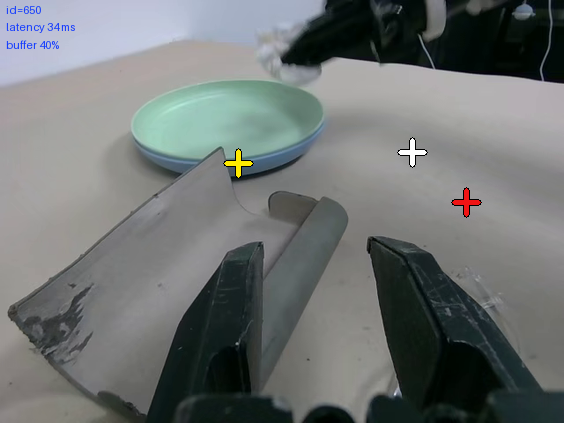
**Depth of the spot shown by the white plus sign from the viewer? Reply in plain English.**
The spot shown by the white plus sign is at a depth of 32.1 centimetres.

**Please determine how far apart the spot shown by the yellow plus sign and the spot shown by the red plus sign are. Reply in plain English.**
The direct distance between the spot shown by the yellow plus sign and the spot shown by the red plus sign works out to 17.6 centimetres.

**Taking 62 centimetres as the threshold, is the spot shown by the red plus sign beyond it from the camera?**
No

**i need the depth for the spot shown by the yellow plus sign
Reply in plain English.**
The spot shown by the yellow plus sign is at a depth of 27.6 centimetres.

